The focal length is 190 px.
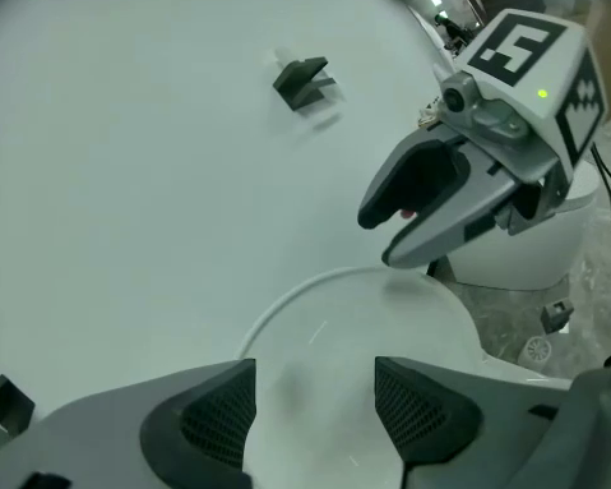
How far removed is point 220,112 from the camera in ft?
1.267

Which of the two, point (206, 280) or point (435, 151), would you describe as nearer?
point (435, 151)

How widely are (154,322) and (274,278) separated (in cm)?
27.0

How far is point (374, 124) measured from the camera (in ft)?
2.342

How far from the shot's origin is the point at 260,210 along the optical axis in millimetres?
434

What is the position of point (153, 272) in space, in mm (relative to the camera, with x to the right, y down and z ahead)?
(-285, 46, 309)

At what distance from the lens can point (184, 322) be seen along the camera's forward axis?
0.331 m

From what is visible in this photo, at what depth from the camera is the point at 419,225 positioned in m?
0.108

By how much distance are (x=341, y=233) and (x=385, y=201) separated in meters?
0.412

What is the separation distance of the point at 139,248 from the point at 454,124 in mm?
461

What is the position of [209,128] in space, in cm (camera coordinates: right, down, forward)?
(-20.9, -25.7, 37.5)

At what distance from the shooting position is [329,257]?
1.761ft

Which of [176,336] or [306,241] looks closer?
[176,336]

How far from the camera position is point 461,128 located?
100 millimetres

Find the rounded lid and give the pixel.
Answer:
(339, 360)

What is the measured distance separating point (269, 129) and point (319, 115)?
0.194 meters

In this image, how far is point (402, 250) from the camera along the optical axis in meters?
0.113

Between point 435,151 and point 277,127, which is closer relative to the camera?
point 435,151
